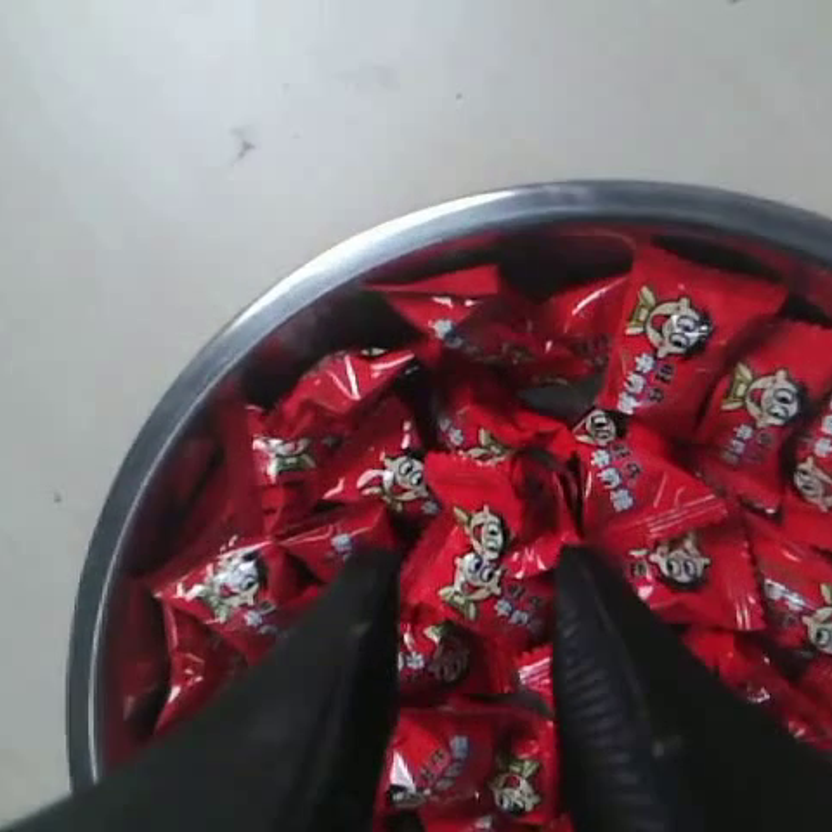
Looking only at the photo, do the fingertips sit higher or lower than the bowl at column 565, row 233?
lower
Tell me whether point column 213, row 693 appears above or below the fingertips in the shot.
below
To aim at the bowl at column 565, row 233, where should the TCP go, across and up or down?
right 1.8 centimeters / up 4.0 centimeters
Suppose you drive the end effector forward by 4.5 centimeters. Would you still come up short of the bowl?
yep
